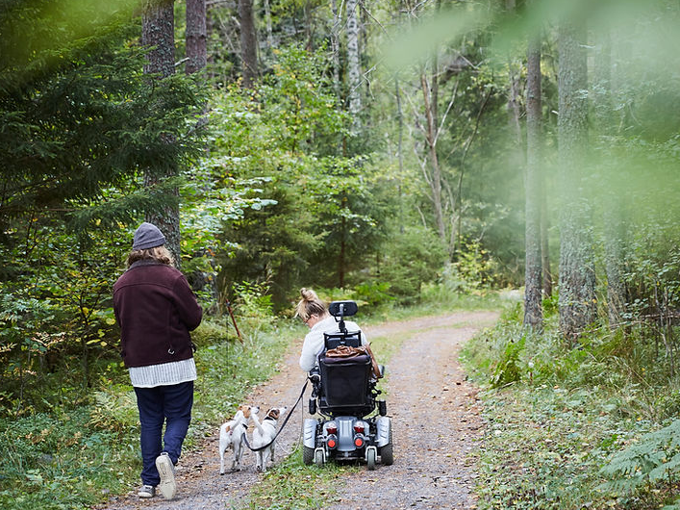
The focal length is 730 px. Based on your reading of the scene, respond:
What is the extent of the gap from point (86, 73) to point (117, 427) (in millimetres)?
3922

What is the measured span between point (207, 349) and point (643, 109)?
319 inches

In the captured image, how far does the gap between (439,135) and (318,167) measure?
36.2 ft

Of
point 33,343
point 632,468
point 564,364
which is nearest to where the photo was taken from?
point 632,468

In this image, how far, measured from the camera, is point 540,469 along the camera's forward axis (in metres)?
5.89

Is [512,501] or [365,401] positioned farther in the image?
[365,401]

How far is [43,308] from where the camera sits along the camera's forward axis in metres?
7.77

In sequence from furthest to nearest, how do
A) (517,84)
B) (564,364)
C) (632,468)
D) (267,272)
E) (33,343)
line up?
(517,84) → (267,272) → (564,364) → (33,343) → (632,468)

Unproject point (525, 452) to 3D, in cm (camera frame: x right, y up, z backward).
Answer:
(173, -184, -667)

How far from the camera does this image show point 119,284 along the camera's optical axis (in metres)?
6.33

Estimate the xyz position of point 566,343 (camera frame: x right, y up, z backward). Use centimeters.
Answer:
(344, -134, -1084)

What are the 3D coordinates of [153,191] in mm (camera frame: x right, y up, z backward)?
(-2175, 734, -8621)

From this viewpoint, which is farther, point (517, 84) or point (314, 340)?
point (517, 84)

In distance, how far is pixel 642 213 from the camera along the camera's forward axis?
9.30m

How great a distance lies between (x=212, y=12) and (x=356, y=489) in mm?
28782

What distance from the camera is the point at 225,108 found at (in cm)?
1738

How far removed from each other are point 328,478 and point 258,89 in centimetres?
1616

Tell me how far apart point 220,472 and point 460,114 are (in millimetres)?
24358

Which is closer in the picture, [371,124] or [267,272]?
[267,272]

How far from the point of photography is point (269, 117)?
69.5 feet

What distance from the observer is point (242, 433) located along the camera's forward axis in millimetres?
6976

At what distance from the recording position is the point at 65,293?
29.1ft

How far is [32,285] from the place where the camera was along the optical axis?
823 cm
